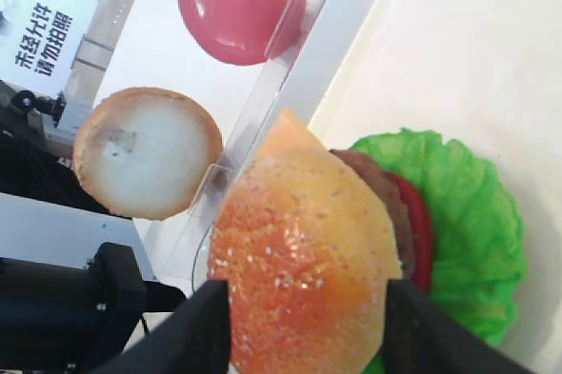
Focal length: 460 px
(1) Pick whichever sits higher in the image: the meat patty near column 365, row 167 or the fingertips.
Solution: The meat patty near column 365, row 167
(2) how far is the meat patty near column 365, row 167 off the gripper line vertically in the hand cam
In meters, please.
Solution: Up: 0.018 meters
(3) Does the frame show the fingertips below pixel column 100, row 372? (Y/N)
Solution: N
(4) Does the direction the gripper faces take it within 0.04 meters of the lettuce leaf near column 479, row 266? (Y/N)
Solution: N
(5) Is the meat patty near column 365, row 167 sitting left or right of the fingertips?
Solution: Right
